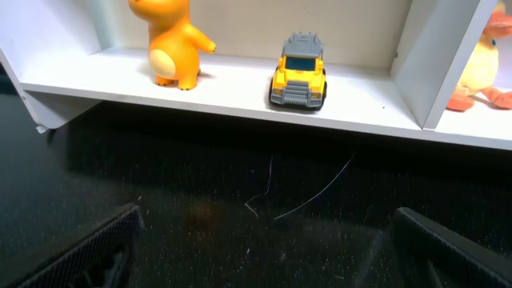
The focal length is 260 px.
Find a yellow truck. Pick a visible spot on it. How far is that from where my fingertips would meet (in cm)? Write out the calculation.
Where the fingertips would meet: at (251, 240), depth ~ 9.6 cm
Yellow truck: at (300, 72), depth ~ 26.8 cm
Forward = object depth - fingertip depth = 26.8 - 9.6 = 17.2 cm
Right of the fingertips ~ 5.1 cm
Down from the fingertips ~ -11.0 cm
Total distance = sqrt(forward**2 + right**2 + down**2) = sqrt(17.2**2 + 5.1**2 + (-11.0)**2) = 21.0 cm
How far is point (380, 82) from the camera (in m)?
0.371
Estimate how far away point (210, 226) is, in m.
0.278
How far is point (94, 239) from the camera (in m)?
0.070
